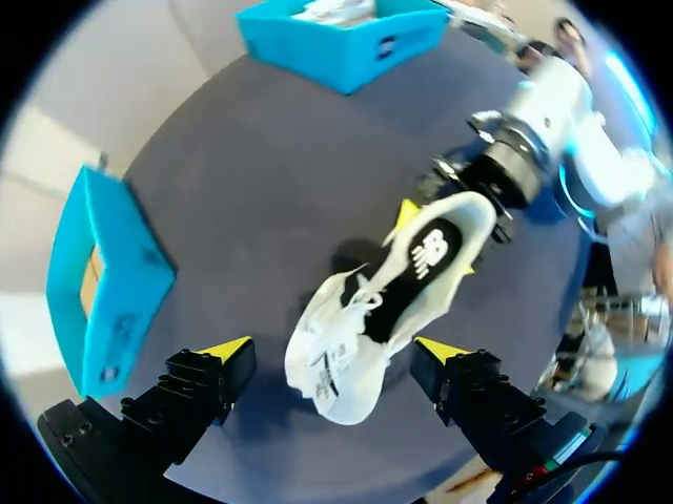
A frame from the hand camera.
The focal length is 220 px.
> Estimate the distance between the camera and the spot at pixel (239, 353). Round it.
~0.09 m
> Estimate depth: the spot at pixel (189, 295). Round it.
~0.28 m
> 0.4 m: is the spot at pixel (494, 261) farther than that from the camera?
no
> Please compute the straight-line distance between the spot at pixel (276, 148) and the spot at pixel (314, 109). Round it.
~0.10 m
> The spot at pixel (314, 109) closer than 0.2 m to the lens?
no
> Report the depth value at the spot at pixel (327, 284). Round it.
~0.27 m
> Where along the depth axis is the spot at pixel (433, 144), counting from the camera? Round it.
~0.30 m
